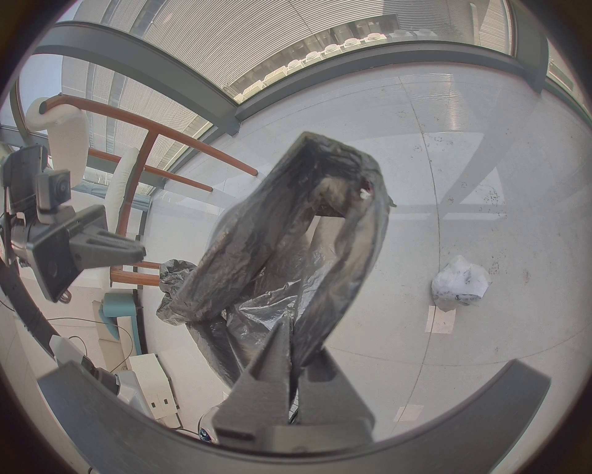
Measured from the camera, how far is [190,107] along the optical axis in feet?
1.712

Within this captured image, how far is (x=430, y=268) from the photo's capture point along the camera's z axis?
275 millimetres

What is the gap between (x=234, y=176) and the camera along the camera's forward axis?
26.74 inches

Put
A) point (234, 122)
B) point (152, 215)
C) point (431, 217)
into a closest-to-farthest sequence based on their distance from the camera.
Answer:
point (431, 217), point (234, 122), point (152, 215)

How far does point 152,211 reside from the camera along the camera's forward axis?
1.679 m

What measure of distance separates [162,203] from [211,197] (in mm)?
1198

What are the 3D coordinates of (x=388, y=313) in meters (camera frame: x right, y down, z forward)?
(0.207, 0.168, 0.308)

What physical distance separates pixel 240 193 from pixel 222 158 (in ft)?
0.607

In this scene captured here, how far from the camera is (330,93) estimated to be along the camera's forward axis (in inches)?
18.34

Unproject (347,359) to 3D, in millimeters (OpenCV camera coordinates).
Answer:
(128, 305, 334)

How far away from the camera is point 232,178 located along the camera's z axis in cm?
69.1

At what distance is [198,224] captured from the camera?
80.8 centimetres

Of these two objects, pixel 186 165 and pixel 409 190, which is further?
pixel 186 165

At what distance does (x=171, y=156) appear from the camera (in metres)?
1.133

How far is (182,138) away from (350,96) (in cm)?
55.4

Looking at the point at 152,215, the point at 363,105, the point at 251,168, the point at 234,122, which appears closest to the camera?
the point at 363,105

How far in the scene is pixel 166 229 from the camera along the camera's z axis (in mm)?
1158

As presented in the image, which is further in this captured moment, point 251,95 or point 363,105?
point 251,95

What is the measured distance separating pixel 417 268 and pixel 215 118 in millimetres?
990

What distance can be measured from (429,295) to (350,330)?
199mm

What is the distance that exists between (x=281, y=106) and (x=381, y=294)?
2.681 feet

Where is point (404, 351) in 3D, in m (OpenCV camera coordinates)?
(0.246, 0.254, 0.271)

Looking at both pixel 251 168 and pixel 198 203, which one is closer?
pixel 251 168
